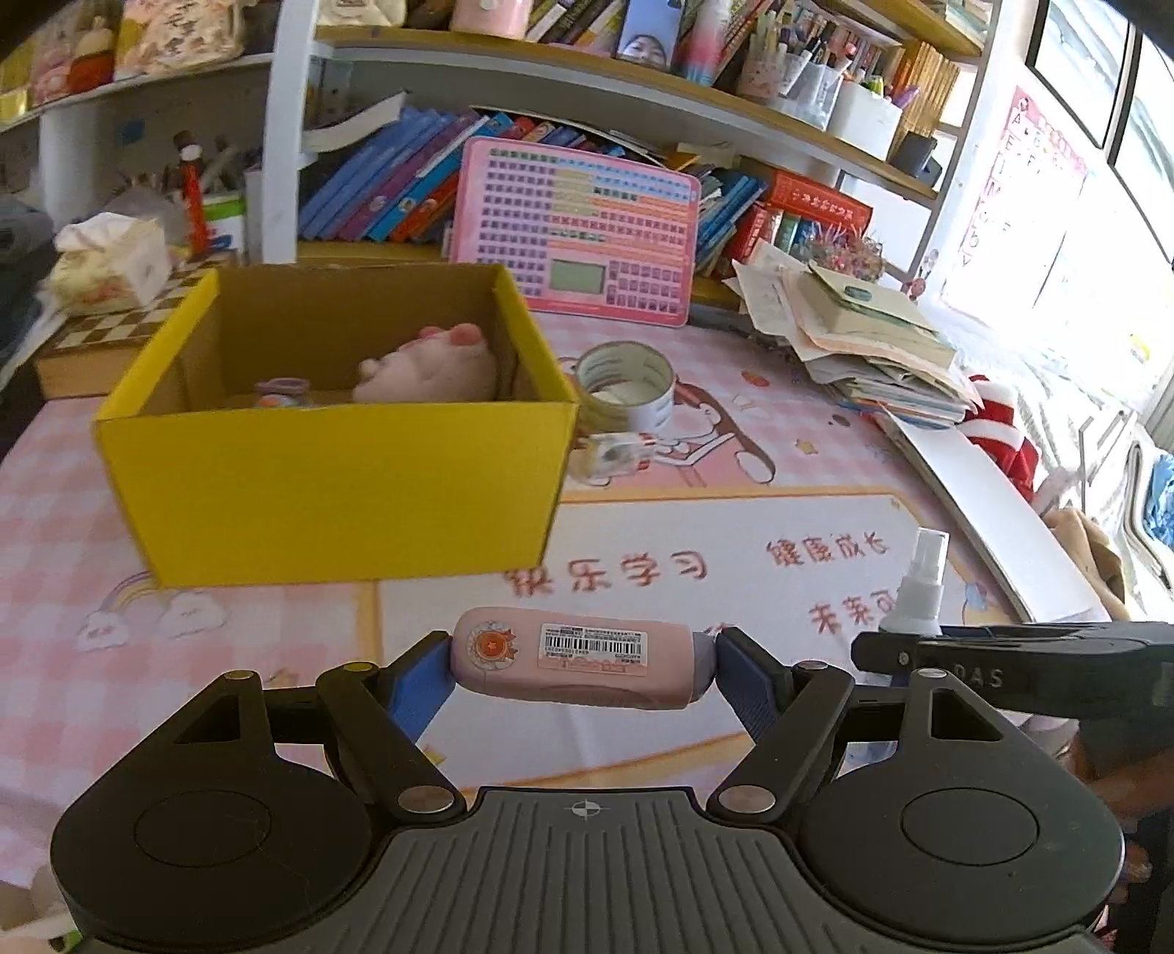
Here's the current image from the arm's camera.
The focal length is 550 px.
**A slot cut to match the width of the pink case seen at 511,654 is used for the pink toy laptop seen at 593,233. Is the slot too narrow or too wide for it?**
Too narrow

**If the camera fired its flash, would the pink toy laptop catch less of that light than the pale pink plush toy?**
Yes

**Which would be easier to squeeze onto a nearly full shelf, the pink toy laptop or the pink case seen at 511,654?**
The pink case

